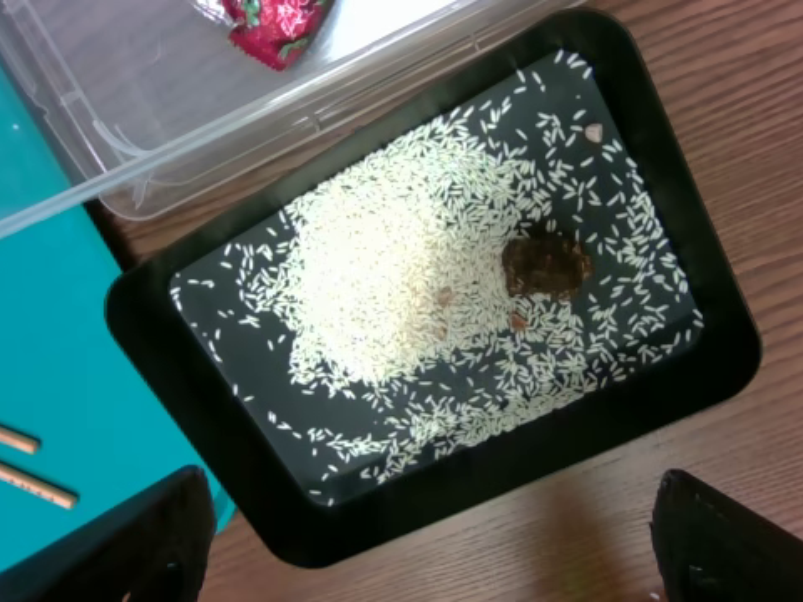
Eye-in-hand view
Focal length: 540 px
How far laterally do the gripper fingers have to travel to be aligned with the black tray seen at (313, 534)?
2.7 inches left
Quick check: fingertips to the black tray seen at (313, 534), along the approach axis, how far?
6.3 inches
wrist camera vertical offset from the gripper axis to the black tray seen at (313, 534)
7.3 inches down
